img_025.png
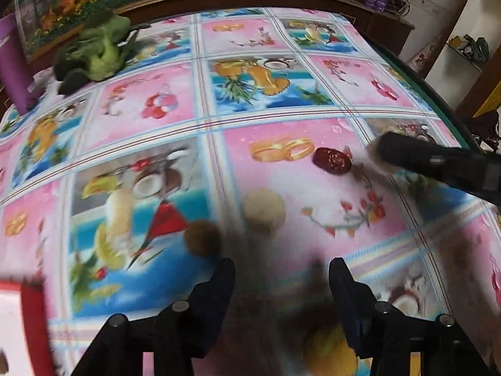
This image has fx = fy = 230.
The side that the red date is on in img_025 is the right.
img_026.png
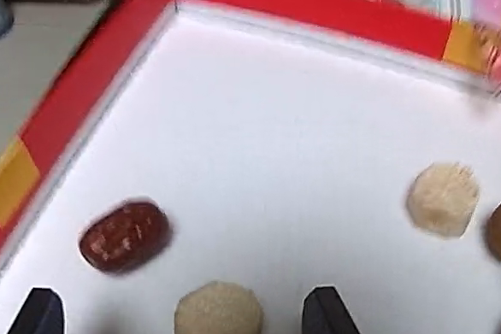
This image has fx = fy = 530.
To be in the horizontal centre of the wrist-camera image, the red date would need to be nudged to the right.
